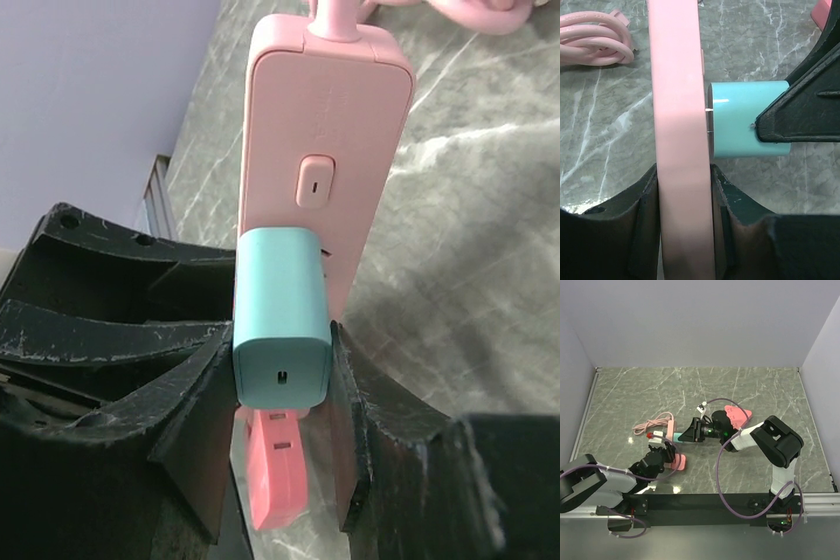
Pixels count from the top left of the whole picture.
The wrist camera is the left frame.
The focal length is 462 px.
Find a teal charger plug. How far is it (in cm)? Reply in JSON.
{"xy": [281, 304], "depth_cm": 12.6}
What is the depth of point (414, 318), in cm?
20.3
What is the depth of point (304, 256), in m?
0.14
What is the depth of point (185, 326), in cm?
18.1
